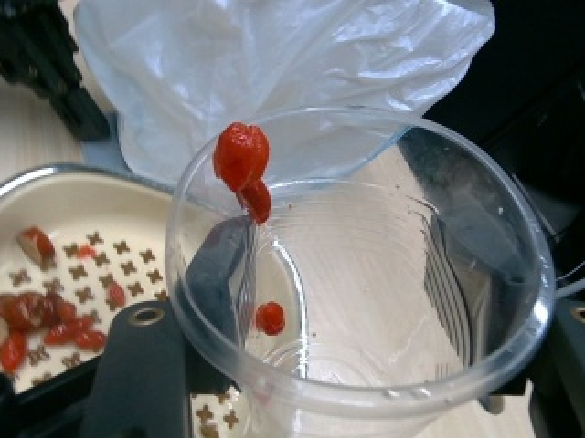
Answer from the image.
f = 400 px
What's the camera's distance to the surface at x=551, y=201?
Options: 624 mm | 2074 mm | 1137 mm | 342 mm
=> 2074 mm
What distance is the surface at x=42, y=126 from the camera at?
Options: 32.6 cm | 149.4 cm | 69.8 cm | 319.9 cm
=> 32.6 cm
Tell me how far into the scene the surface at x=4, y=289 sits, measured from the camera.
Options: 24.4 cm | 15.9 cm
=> 15.9 cm
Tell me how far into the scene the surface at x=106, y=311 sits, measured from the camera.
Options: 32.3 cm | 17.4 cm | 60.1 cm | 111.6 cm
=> 17.4 cm
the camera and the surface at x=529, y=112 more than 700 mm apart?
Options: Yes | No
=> Yes
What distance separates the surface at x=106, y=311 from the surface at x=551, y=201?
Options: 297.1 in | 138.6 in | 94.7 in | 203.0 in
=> 94.7 in
